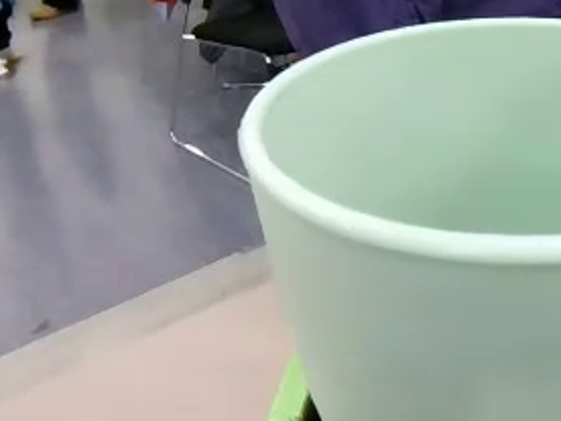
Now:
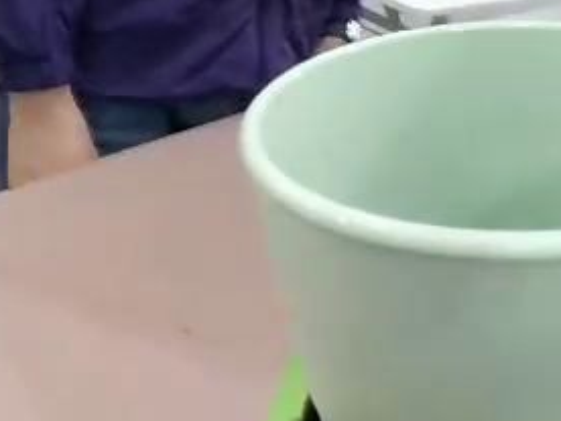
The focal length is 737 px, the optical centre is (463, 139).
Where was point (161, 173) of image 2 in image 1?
out of view
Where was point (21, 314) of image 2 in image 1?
hidden
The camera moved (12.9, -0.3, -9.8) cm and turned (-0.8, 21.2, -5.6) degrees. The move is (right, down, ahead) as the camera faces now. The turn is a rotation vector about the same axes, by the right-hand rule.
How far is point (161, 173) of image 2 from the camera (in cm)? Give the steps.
Same point in image 1: out of view, so can't triangulate
Depth: about 51.0 cm
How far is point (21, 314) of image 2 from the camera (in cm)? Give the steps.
Same point in image 1: hidden, so can't triangulate
Depth: about 33.8 cm
